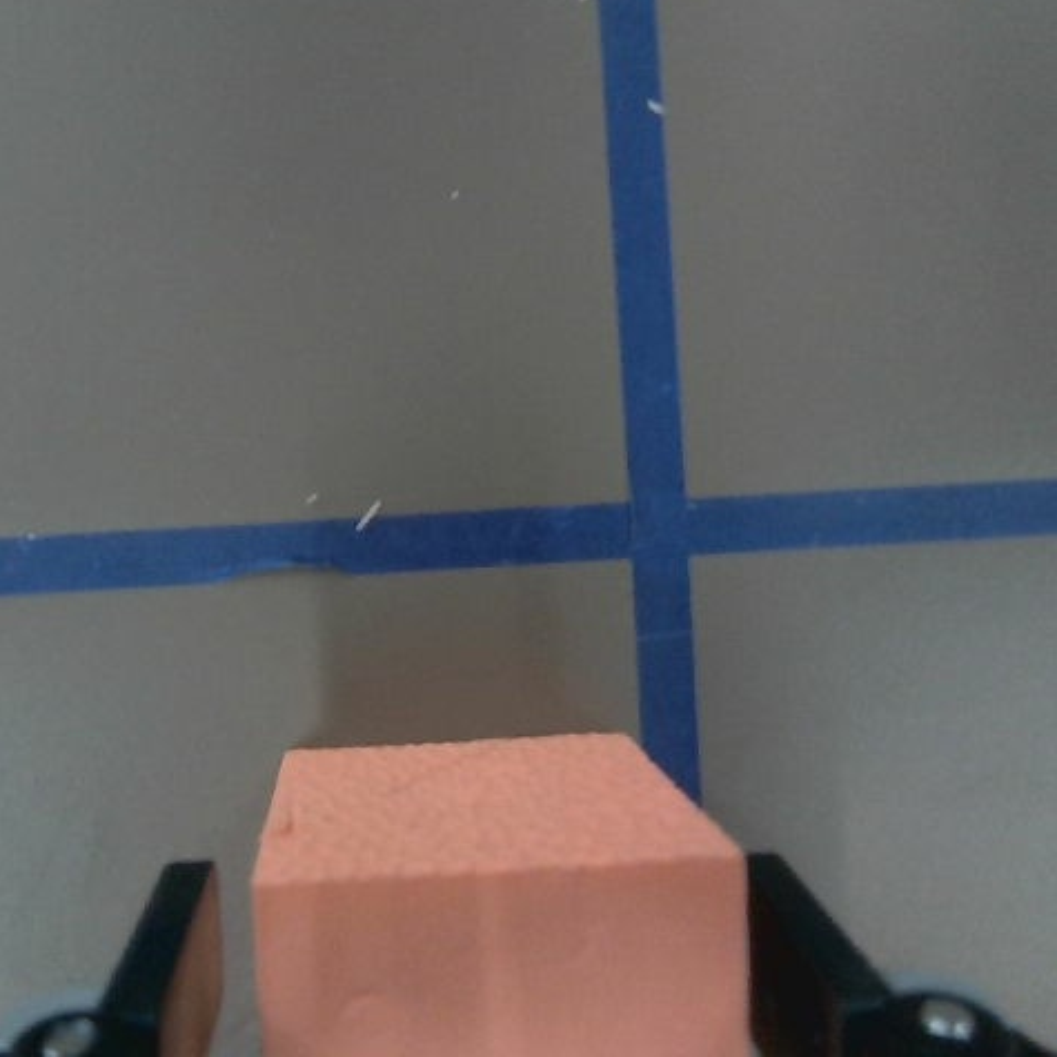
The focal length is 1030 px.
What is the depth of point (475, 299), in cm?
17.6
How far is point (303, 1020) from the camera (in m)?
0.118
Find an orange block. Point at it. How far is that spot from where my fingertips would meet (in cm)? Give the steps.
Where the fingertips would meet: at (468, 898), depth: about 16.0 cm
Orange block: at (488, 926), depth: about 11.8 cm
Ahead = object depth - fingertip depth = 11.8 - 16.0 = -4.2 cm
Right of the fingertips: about -0.1 cm
Down from the fingertips: about -1.2 cm
Total distance = sqrt(ahead^2 + right^2 + down^2) = sqrt((-4.2)^2 + (-0.1)^2 + (-1.2)^2) = 4.4 cm
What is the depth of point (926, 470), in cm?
17.9
